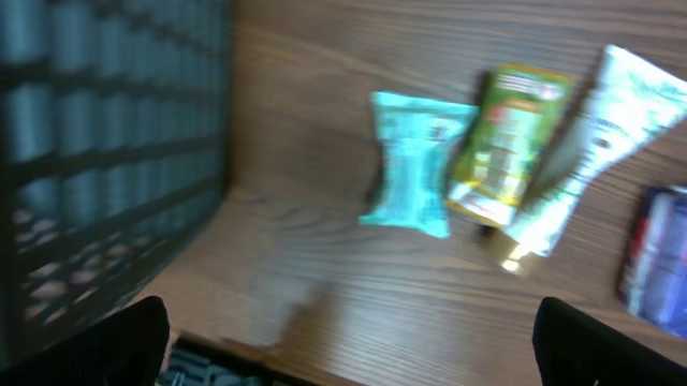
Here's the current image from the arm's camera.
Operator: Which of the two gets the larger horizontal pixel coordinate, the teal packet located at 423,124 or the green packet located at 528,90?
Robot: the green packet
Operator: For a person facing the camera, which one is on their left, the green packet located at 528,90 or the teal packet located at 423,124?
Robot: the green packet
